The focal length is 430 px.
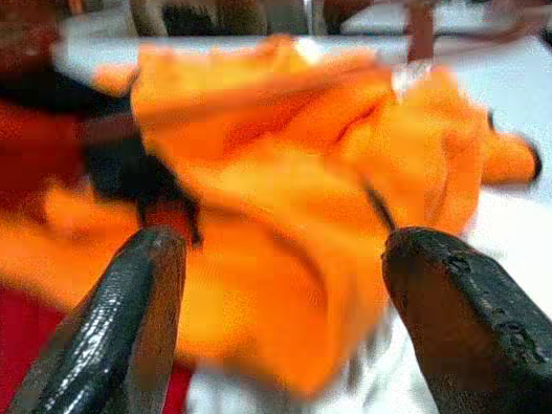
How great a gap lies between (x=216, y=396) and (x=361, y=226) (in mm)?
93

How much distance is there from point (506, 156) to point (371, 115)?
0.112m

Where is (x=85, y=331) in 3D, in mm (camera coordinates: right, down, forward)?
(-28, 18, 60)

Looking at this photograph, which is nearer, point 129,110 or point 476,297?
point 476,297

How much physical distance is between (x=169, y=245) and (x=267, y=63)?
28.8 cm

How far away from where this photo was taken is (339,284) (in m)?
0.149

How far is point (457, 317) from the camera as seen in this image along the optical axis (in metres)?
0.073

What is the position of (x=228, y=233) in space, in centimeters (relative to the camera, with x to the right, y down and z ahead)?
(-2.0, 1.1, 17.9)

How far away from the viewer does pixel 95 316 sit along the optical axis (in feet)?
0.204

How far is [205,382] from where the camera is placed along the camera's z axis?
17.4 centimetres

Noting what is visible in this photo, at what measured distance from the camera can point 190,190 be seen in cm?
19.0

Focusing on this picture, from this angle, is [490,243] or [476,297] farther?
[490,243]

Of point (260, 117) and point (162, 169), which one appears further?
point (260, 117)

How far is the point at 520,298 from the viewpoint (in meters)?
0.068

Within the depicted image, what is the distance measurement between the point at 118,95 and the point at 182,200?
0.279ft

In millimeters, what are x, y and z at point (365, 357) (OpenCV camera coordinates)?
(36, 61, 172)

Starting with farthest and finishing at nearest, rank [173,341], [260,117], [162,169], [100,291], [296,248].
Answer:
[260,117]
[162,169]
[296,248]
[173,341]
[100,291]

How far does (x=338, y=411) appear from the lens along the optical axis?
15.8 cm

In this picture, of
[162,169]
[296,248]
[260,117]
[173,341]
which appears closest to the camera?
[173,341]

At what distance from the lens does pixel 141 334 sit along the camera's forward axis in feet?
0.208

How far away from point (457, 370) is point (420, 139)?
0.168m

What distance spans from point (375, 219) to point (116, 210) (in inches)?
4.74

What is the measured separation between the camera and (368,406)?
15.8 centimetres
